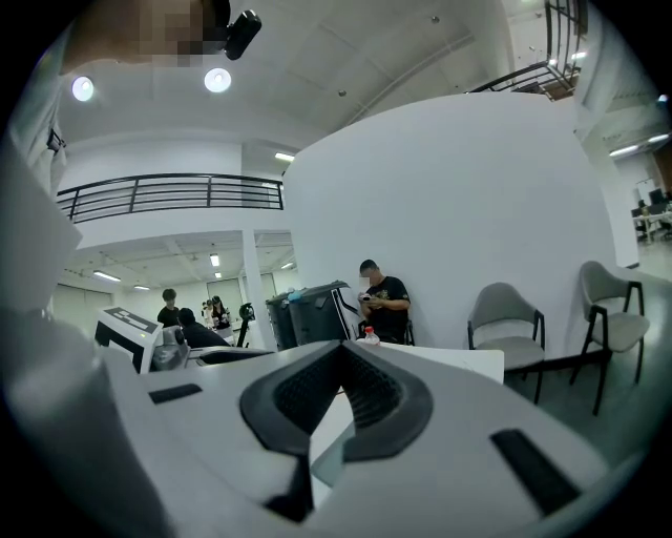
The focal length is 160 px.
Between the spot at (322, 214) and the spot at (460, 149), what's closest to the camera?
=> the spot at (460, 149)
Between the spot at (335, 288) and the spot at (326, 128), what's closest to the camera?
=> the spot at (335, 288)
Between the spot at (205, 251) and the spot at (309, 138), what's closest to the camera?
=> the spot at (205, 251)
